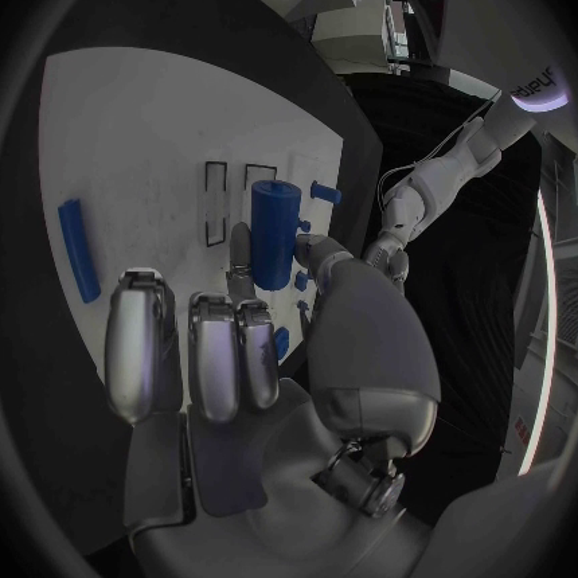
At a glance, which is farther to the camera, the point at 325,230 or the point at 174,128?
the point at 325,230

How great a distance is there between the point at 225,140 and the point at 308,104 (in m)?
0.139

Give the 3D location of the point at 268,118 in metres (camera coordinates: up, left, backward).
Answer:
(0.137, 0.020, -0.150)

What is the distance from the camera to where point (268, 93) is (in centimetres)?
13.8

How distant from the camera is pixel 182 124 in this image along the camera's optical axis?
93 mm

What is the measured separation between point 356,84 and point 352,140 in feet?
4.372

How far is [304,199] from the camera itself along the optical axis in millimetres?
237

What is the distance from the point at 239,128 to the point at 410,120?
62.32 inches

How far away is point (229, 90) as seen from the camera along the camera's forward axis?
0.356ft

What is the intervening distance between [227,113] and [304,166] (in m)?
0.122

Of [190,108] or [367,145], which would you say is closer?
[190,108]

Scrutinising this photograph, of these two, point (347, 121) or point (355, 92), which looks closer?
point (347, 121)

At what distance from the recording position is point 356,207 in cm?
47.6

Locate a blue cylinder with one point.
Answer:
[273,233]

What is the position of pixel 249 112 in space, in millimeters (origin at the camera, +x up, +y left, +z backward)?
(129, 35, -131)

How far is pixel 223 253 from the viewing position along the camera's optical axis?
169mm

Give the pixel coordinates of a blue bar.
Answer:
(78, 250)

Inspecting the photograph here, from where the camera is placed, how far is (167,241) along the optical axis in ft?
0.385

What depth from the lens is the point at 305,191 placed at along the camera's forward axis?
0.235m
